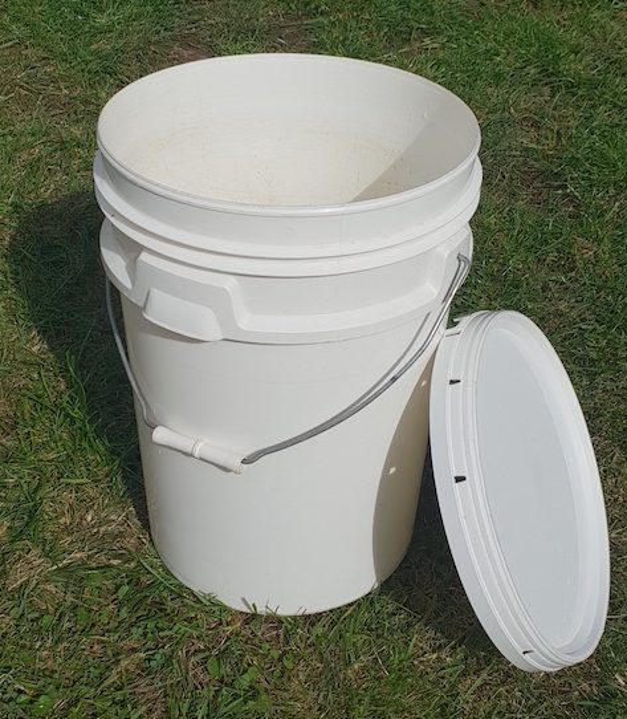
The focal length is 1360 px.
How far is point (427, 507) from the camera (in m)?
1.423
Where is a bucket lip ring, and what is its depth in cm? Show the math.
Pixel: (288, 207)
Opposite edges: (102, 154), (479, 149)
Apparent size = √((479 - 102)² + (154 - 149)²) = 377 px
Actual size ≈ 27.0 cm
Depth = focal length × actual size / apparent size = 1360 × 27.0 / 377 = 97.4 cm
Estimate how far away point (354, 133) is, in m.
1.276
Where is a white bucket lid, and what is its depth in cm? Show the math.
Pixel: (518, 490)
Opposite edges: (481, 312), (556, 667)
Apparent size = √((556 - 481)² + (667 - 312)²) = 363 px
Actual size ≈ 31.0 cm
Depth = focal length × actual size / apparent size = 1360 × 31.0 / 363 = 116.1 cm
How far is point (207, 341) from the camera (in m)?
1.052
